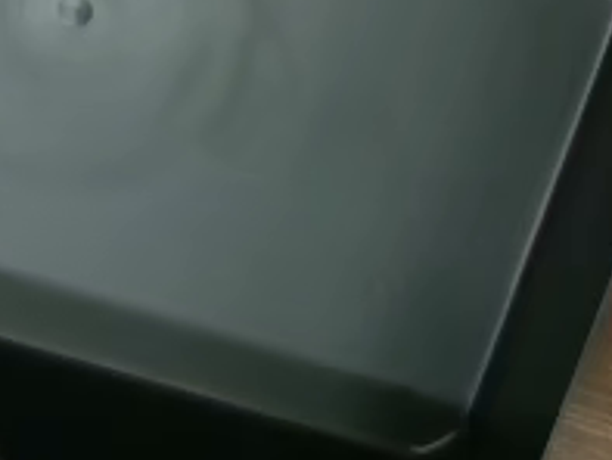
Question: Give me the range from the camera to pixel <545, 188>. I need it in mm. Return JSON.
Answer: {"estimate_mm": 252}

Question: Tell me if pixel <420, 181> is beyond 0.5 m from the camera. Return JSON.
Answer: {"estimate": false}

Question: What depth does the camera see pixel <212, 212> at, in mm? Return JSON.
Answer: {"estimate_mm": 259}

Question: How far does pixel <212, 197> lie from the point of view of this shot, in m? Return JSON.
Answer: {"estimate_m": 0.258}

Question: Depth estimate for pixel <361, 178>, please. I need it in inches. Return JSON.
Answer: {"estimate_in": 10.0}

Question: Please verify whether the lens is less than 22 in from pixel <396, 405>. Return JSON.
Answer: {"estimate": true}

